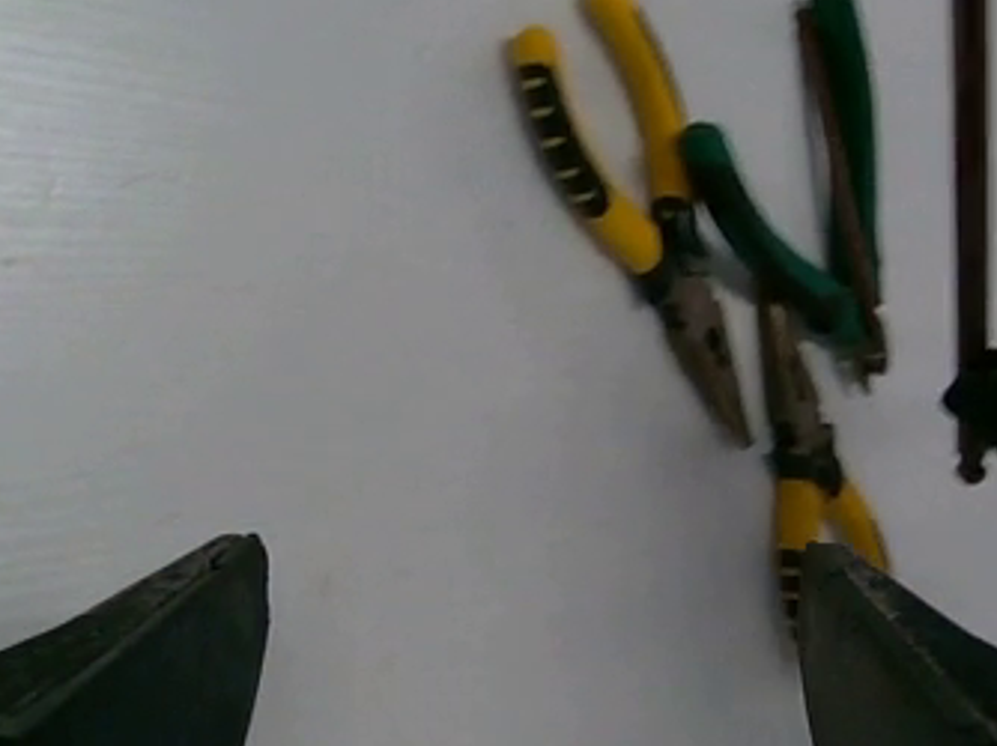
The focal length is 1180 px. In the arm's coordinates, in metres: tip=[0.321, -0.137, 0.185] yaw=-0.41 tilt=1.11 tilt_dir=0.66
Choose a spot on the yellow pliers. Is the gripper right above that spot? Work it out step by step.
Yellow pliers: at (655, 246)
Spot straight below the gripper: (48, 515)
Gap right in the picture: about 0.181 m
Gap up in the picture: about 0.081 m
Picture right, in the arm's axes = (cos(yaw), sin(yaw)) = (cos(-0.41), sin(-0.41)) = (0.917, -0.399)
Picture up, in the arm's axes = (-sin(yaw), cos(yaw)) = (0.399, 0.917)
Move = gap right * picture right + gap up * picture up = 0.181 * (0.917, -0.399) + 0.081 * (0.399, 0.917) = (0.198, 0.002) m
New position = tip + move = (0.321, -0.137) + (0.198, 0.002) = (0.519, -0.135) m
Length of the move = sqrt(0.198^2 + 0.002^2) = 0.198 m
Lined up (within 0.02 m)? 0.198 >= 0.02, so no
